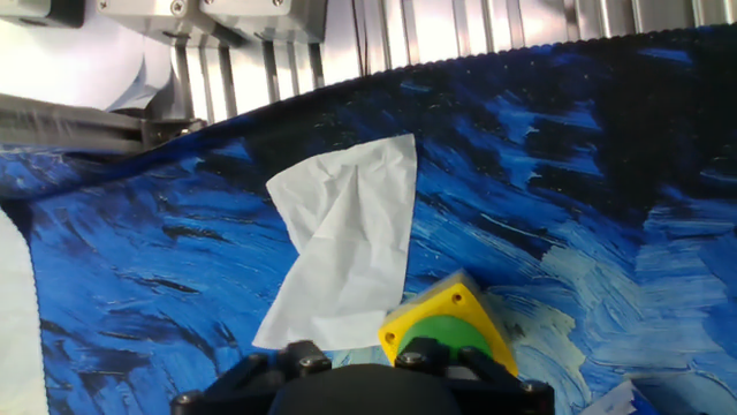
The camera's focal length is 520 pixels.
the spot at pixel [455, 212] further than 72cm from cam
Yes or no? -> No
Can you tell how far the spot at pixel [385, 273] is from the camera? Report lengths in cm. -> It's 40.6cm away.
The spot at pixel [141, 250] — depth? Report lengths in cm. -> Around 45.4cm.
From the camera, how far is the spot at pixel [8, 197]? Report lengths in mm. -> Approximately 473mm.
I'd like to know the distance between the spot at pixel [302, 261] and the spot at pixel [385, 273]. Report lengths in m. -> Straight line: 0.069m.
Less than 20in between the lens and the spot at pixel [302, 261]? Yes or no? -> Yes
